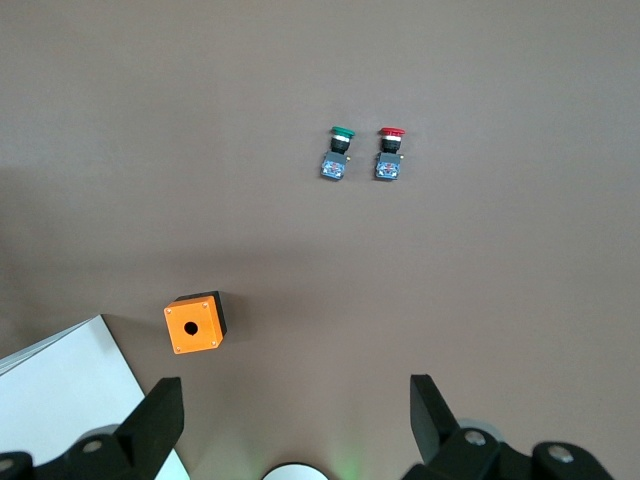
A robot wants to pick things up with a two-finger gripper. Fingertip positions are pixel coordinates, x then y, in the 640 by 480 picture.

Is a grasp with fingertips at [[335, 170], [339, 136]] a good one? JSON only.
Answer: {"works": false, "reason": "too_narrow"}

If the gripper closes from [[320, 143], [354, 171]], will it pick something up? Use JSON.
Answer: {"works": true}

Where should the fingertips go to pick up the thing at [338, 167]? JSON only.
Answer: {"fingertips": [[321, 149], [353, 158]]}

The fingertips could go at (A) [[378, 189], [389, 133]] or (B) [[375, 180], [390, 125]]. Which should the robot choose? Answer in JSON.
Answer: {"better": "B", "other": "finger_hits_object"}

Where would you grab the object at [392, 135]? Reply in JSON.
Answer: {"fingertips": [[372, 151], [405, 156]]}

